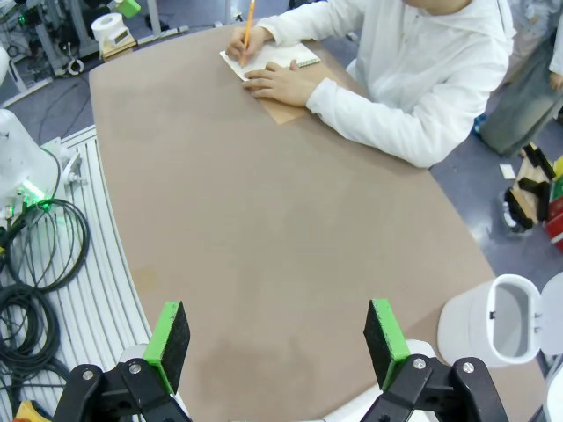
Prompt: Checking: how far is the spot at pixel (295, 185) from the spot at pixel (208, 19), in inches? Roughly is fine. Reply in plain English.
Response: The distance from the spot at pixel (295, 185) to the spot at pixel (208, 19) is 94 inches.

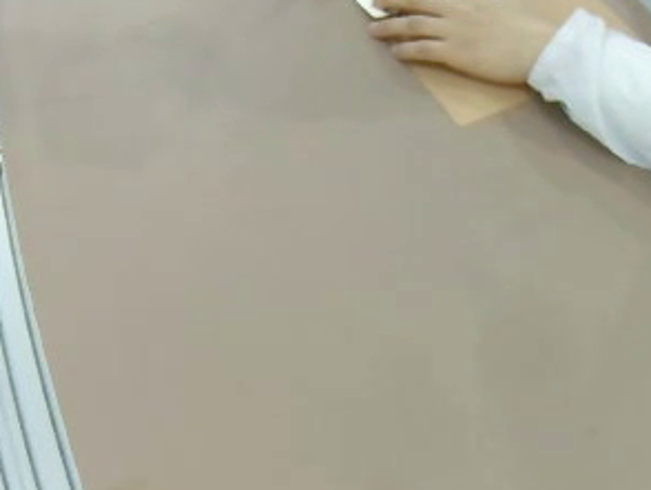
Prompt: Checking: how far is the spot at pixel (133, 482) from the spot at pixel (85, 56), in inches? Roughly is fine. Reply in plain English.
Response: The distance from the spot at pixel (133, 482) to the spot at pixel (85, 56) is 16 inches.

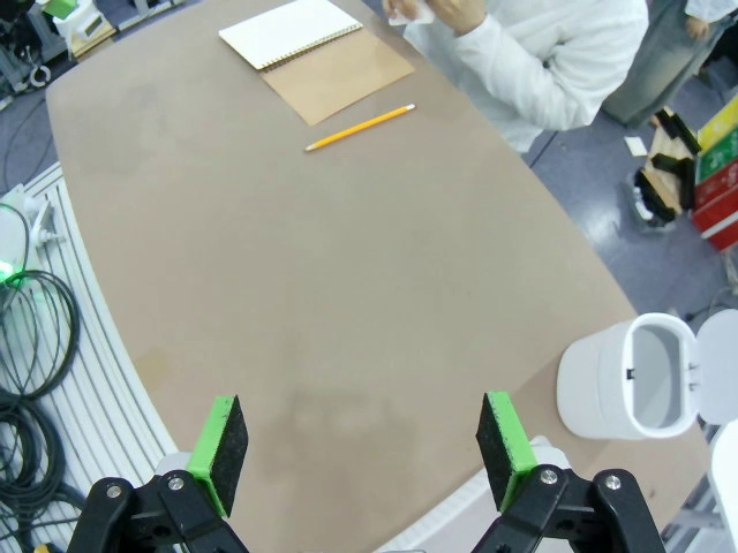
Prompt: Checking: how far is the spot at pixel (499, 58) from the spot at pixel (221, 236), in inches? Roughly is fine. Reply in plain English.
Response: The distance from the spot at pixel (499, 58) to the spot at pixel (221, 236) is 19 inches.

